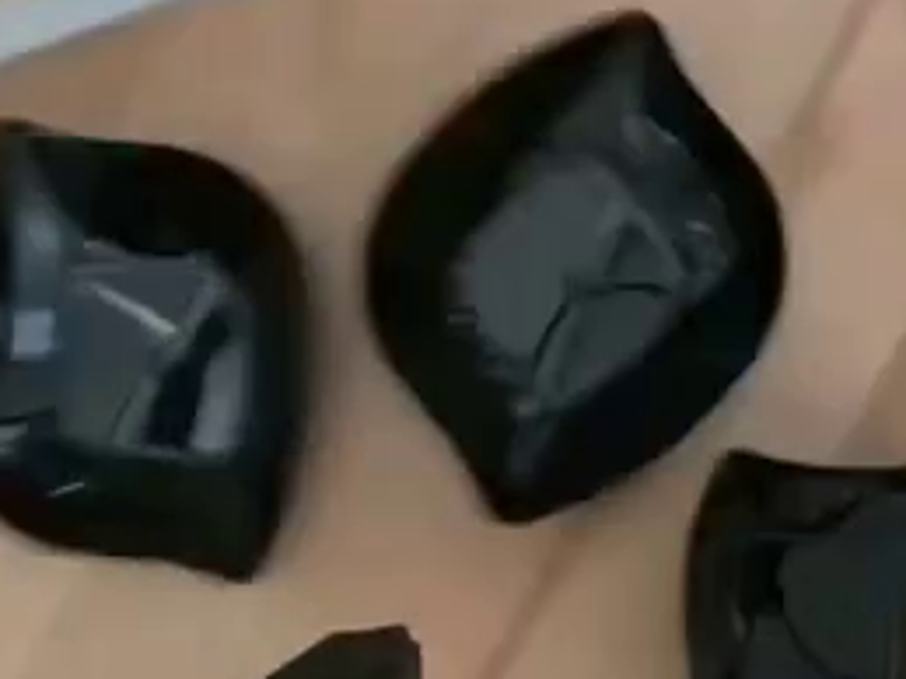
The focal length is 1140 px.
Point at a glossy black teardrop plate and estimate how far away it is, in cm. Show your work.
Position in the image: (575, 243)
Opposite edges: (408, 383), (745, 150)
Span in the image = √((745 − 408)² + (383 − 150)²) = 410 px
Actual span ≈ 8.8 cm
Distance from the camera = focal length × actual span / span in the image = 1140 × 8.8 / 410 = 24.5 cm
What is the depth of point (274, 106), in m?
0.27
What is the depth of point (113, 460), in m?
0.24
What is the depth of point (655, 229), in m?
0.24
